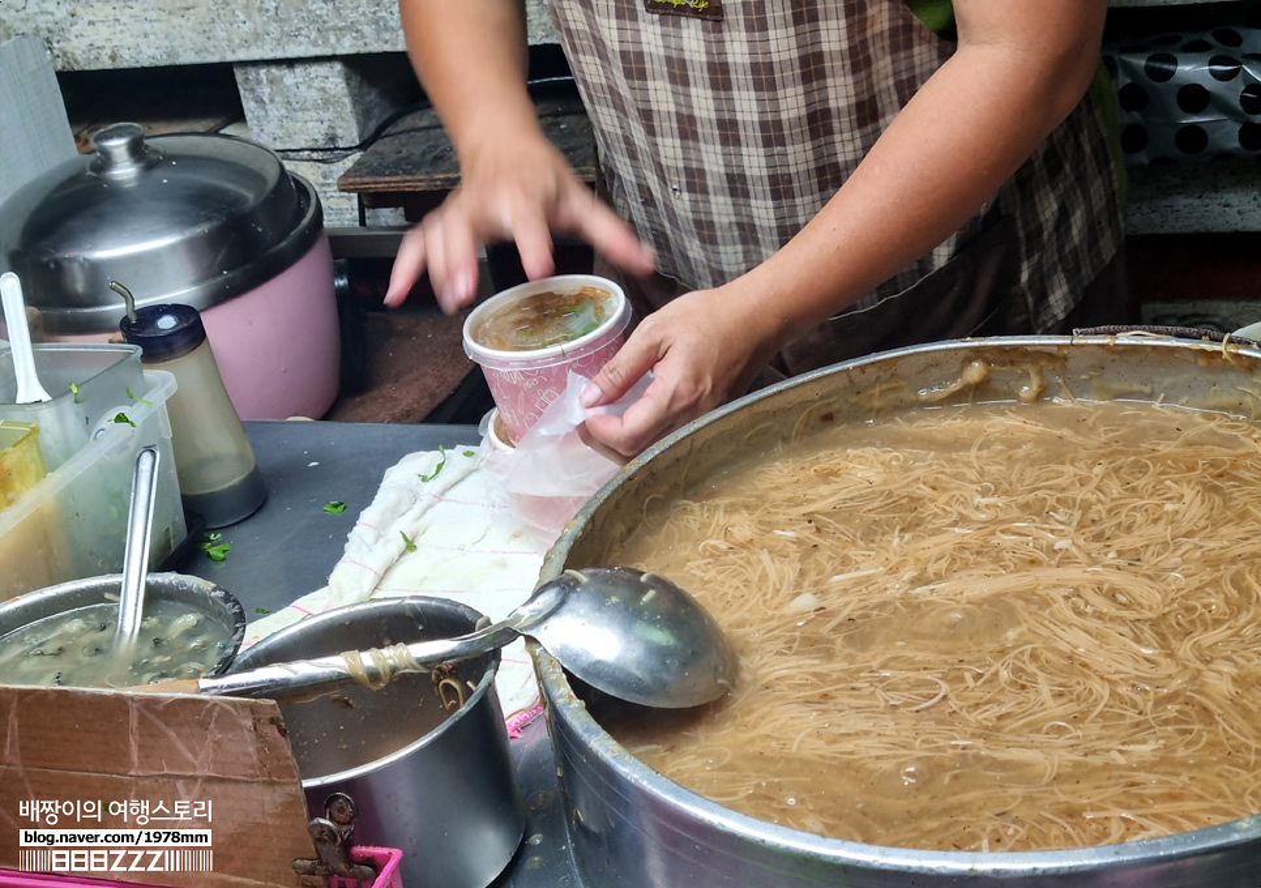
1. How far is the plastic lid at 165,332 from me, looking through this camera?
1.42 m.
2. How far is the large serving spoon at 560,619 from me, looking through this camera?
1.00 m.
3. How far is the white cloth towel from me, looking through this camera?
1.38 m.
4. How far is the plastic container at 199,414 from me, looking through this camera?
1.44 m.
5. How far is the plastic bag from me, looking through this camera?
1.28 m.
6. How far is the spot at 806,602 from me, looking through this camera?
1.12 m.
